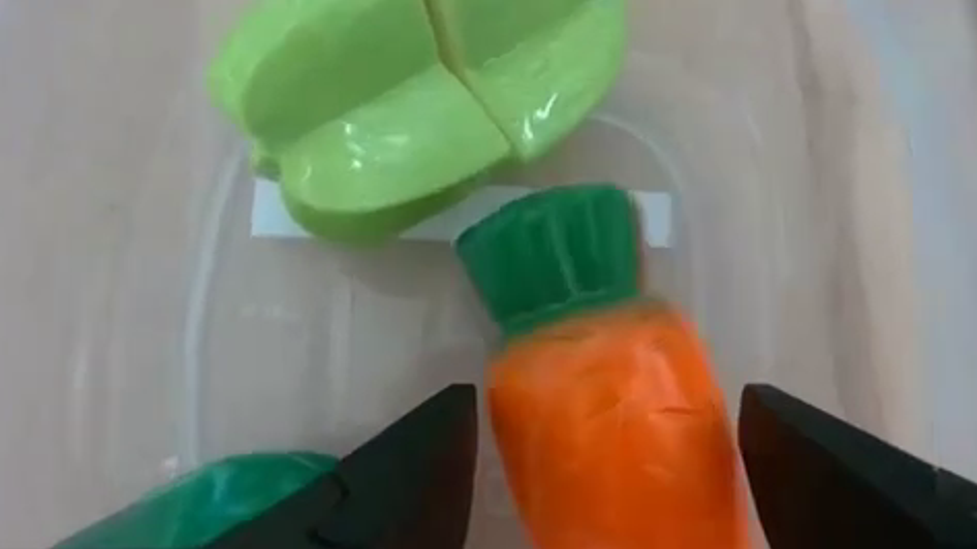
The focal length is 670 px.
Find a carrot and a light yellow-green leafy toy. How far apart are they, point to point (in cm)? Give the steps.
Carrot: at (606, 401), depth ≈ 9.5 cm
Light yellow-green leafy toy: at (418, 62), depth ≈ 10.0 cm
Offset in the image plane ≈ 5.7 cm
Depth offset = 10.0 − 9.5 = 0.5 cm
Total distance = √(offset in the image plane² + depth offset²) = √(5.7² + 0.5²) = 5.7 cm
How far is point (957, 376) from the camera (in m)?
0.152
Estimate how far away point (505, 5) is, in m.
0.104
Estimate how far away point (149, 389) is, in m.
0.129
